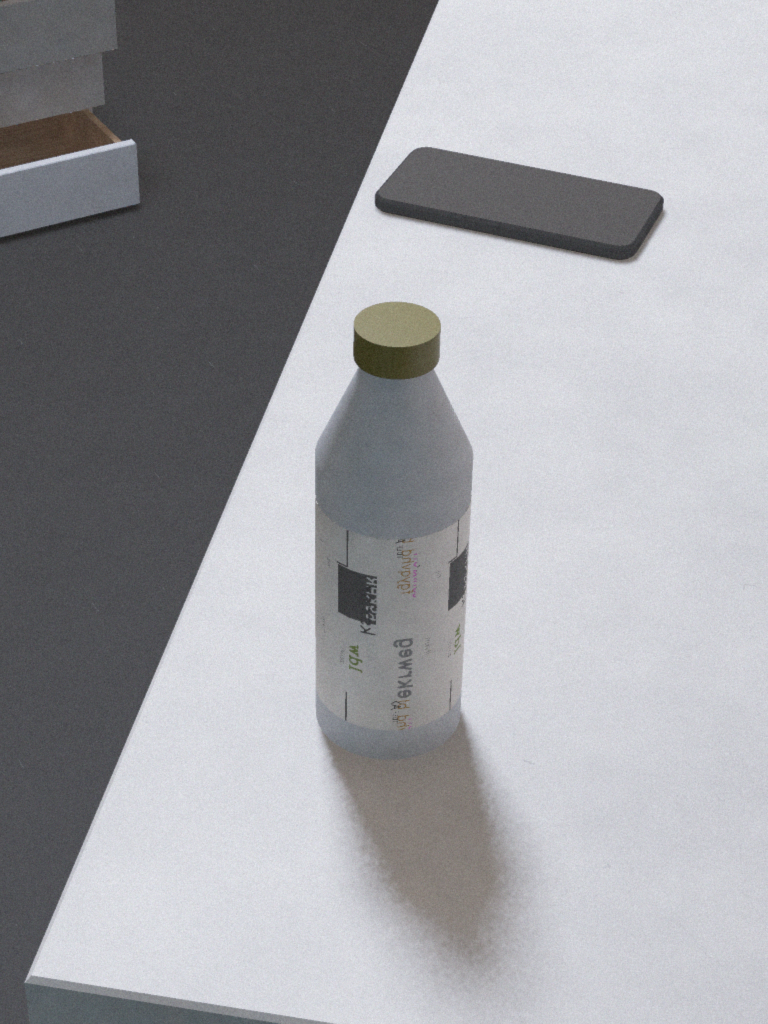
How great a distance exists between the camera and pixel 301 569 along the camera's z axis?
0.904 m

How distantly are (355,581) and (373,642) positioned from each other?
1.07 inches

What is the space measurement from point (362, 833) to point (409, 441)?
0.490 feet

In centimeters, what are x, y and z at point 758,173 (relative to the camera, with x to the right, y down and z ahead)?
(21.2, -19.2, 120.5)

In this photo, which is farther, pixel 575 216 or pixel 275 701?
pixel 575 216

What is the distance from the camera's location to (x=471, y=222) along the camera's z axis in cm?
114.1

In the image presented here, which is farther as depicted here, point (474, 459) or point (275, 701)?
point (474, 459)

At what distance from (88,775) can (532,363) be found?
0.781m

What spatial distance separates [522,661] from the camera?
0.857 metres

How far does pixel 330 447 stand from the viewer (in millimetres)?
747

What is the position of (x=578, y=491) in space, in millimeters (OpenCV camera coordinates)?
(87, -9, 953)

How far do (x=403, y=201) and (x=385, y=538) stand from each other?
0.443m

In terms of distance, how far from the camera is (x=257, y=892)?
0.753 metres

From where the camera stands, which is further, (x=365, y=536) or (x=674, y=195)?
(x=674, y=195)

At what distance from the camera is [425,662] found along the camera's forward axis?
785 millimetres

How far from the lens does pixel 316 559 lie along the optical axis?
0.780 m

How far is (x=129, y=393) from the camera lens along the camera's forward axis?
2.146 m
